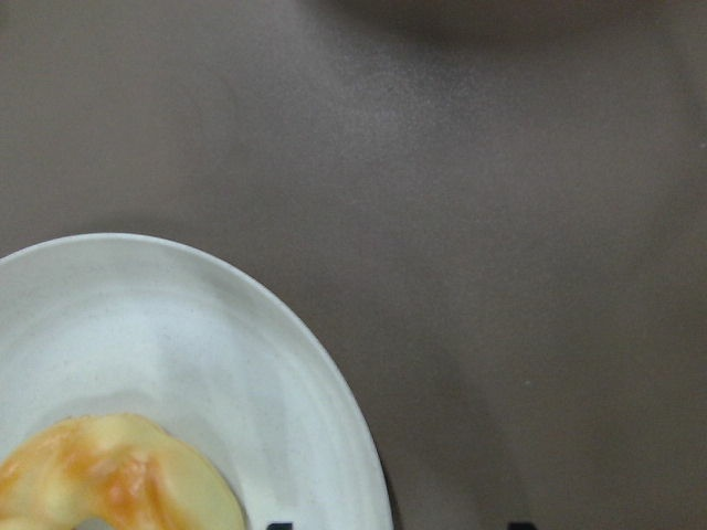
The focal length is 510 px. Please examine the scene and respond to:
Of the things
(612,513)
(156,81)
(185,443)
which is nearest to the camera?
(612,513)

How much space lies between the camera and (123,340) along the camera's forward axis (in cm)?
19.8

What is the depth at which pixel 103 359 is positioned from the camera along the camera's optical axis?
199mm

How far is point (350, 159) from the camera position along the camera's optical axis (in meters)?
0.194

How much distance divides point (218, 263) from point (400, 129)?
0.273 ft

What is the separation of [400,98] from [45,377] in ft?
0.579

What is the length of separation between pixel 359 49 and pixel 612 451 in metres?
0.170

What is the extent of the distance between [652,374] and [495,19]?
13.8 cm

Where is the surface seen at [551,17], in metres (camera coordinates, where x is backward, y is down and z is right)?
(-0.188, -0.091, 0.072)

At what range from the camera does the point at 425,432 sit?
17.8cm

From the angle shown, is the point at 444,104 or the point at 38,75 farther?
the point at 38,75

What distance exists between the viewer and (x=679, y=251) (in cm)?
17.1

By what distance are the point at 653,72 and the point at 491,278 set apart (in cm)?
9.3

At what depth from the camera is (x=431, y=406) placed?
179mm

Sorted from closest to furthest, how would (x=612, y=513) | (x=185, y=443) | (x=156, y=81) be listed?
(x=612, y=513) → (x=185, y=443) → (x=156, y=81)

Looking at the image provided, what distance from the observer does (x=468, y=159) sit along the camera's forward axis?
186 mm

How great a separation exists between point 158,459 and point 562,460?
0.138m

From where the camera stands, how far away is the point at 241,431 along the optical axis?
0.187m

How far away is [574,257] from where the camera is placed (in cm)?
17.7

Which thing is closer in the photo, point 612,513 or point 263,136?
point 612,513

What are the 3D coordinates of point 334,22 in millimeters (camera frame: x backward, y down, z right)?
(-201, -95, -8)

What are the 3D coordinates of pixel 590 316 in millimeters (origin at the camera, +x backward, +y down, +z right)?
(-174, 18, 80)

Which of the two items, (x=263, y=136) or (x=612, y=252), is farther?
(x=263, y=136)
